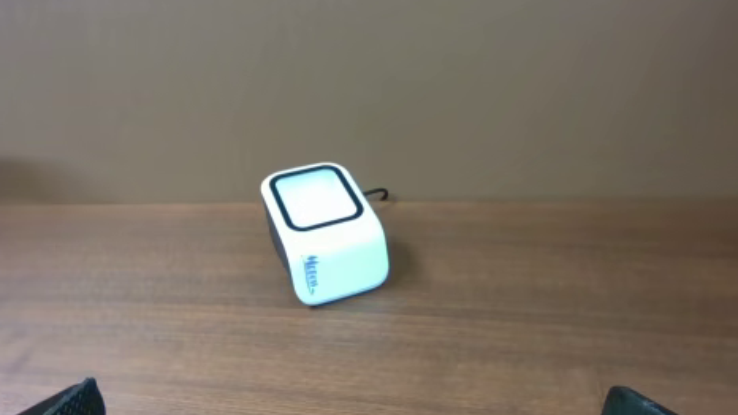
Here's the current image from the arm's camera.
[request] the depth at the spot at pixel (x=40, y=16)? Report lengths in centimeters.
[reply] Somewhere near 61.0 centimeters.
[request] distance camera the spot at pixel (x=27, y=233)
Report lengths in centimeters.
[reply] Depth: 64.4 centimeters.
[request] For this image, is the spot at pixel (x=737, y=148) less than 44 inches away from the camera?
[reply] yes
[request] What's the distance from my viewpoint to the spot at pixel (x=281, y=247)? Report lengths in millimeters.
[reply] It's about 468 millimeters away.
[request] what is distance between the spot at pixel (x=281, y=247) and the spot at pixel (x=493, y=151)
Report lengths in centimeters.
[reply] Somewhere around 27.8 centimeters.
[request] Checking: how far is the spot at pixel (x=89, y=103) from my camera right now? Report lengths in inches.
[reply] The depth is 25.7 inches.
